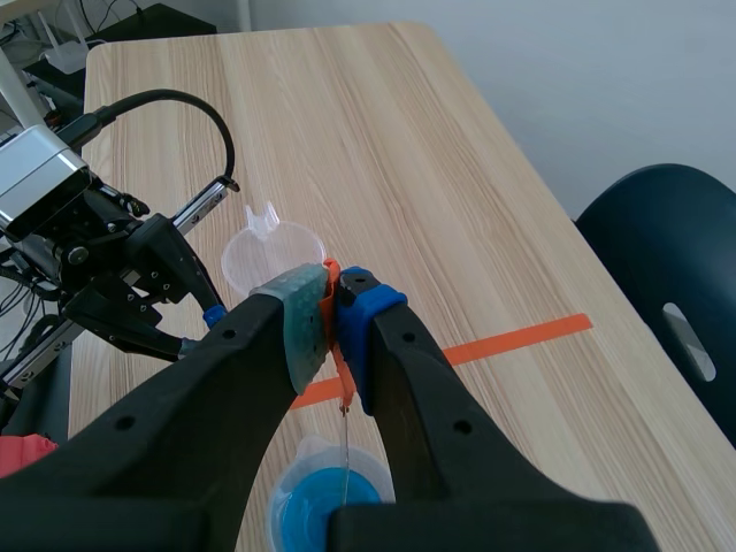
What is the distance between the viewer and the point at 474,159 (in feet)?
2.126

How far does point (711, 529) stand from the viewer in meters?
0.397

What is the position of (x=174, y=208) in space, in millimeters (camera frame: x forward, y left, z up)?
(550, 247, 80)

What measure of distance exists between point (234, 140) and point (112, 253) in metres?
0.411

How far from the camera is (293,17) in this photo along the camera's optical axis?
124.9 cm

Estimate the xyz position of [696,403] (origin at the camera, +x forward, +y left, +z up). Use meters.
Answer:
(0.465, -0.336, -0.136)

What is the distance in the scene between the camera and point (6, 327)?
1143mm

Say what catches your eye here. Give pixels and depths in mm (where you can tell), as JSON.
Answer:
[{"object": "solution", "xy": [316, 511], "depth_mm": 357}, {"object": "strap", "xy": [336, 346]}]

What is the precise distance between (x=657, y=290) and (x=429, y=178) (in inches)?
13.50

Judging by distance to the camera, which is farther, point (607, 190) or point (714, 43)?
point (714, 43)

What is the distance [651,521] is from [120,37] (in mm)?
1475

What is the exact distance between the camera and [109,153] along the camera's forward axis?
59.2 cm

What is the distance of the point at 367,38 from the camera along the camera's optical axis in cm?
80.6

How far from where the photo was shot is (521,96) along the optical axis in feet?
3.545

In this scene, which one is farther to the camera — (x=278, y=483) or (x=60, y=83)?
(x=60, y=83)

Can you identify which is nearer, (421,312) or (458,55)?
(421,312)

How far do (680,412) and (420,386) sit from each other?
19.93 inches

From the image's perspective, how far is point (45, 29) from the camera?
1.050 m
